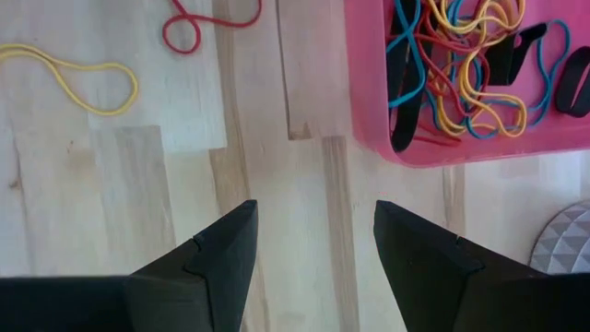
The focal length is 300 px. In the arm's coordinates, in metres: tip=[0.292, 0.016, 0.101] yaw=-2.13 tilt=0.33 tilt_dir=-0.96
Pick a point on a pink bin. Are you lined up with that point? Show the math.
Pink bin: pixel (562, 133)
Spot straight below the gripper: (287, 181)
Offset right in the image: about 0.246 m
Offset up in the image: about 0.039 m
Image right, in the arm's axes = (cos(yaw), sin(yaw)) = (cos(-2.13), sin(-2.13)) = (-0.531, -0.848)
Image up, in the arm's axes = (-sin(yaw), cos(yaw)) = (0.848, -0.531)
Move = offset right * image right + offset up * image up = 0.246 * (-0.531, -0.848) + 0.039 * (0.848, -0.531) = (-0.098, -0.229) m
New position = tip + move = (0.292, 0.016) + (-0.098, -0.229) = (0.194, -0.213) m
Length of the move = sqrt((-0.098)^2 + (-0.229)^2) = 0.249 m
Lined up (within 0.02 m)? 0.249 >= 0.02, so no
